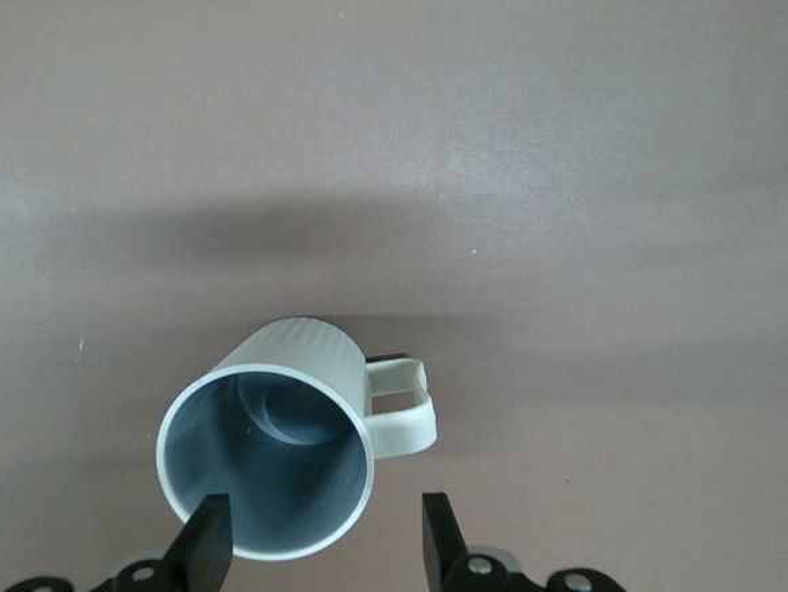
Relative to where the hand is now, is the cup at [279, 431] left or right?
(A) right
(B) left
B
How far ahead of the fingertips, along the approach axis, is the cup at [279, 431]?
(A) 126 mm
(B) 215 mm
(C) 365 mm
A
